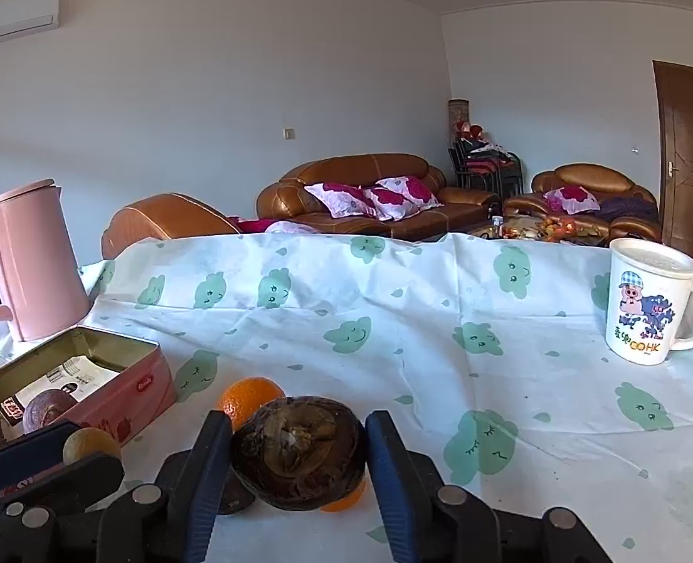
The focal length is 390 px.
(1) What's the distance from my viewpoint to the point at (360, 114)?
Solution: 136.0 inches
(2) What's the distance from my viewpoint to the point at (512, 436)?
Solution: 8.5 inches
(3) What's the distance from my viewpoint to the point at (451, 534)?
Solution: 2.6 inches
